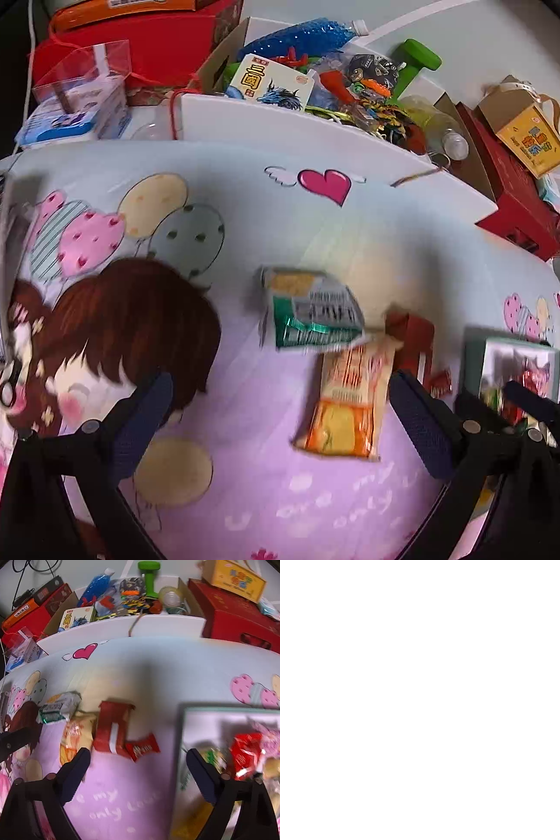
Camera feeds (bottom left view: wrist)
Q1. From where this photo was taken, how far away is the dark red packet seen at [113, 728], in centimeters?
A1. 17.1 centimeters

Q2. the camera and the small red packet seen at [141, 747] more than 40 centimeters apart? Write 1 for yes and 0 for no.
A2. 0

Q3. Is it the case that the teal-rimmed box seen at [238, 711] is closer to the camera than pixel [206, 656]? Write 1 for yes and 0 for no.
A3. 1

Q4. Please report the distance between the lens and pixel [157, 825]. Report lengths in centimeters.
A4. 13.3 centimeters

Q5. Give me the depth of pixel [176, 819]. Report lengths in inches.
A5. 5.1 inches

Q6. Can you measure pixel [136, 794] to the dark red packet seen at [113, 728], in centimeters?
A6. 10.4 centimeters

